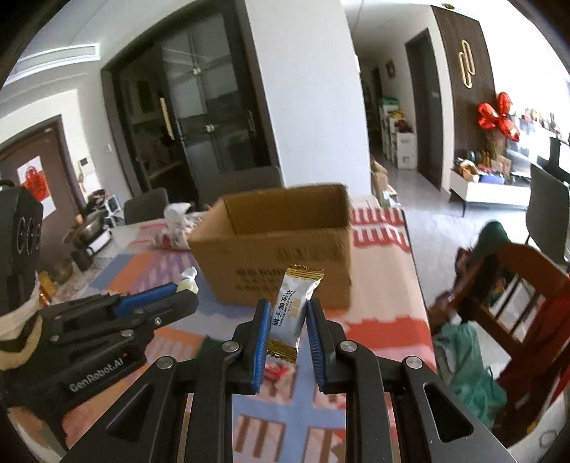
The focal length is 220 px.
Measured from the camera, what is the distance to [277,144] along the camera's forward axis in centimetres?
131.5

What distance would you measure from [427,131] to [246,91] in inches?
102.46

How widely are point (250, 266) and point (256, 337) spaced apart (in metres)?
0.217

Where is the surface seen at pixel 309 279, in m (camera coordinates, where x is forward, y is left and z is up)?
(0.126, -0.012, -0.020)

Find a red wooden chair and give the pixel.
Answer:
(517, 296)

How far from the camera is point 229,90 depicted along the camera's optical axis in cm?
121.6

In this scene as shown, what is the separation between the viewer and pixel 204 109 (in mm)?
1319

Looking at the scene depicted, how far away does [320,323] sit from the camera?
0.089 meters

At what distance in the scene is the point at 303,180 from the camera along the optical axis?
1.436 metres

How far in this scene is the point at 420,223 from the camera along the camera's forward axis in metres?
1.723

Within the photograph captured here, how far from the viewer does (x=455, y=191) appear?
1.732m

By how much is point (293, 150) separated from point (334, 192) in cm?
110.7

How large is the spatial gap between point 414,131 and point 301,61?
99.20 inches

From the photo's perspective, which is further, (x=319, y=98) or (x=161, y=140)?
(x=161, y=140)

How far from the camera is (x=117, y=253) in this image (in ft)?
2.216

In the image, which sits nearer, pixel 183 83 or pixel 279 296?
pixel 279 296

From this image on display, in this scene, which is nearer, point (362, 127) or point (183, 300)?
point (183, 300)

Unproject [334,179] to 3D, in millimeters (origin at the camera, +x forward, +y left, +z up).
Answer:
(1401, -307, 438)
